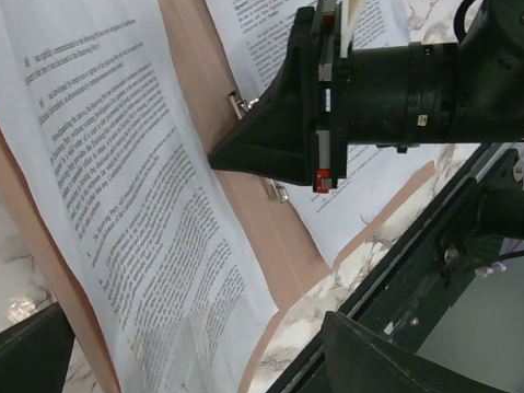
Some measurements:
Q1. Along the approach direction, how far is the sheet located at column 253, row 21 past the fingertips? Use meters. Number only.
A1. 0.276

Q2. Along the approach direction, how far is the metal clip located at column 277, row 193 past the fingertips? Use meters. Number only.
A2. 0.204

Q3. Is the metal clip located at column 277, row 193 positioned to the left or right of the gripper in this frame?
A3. right

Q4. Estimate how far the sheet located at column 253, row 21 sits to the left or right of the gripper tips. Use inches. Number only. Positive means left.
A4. -1.3

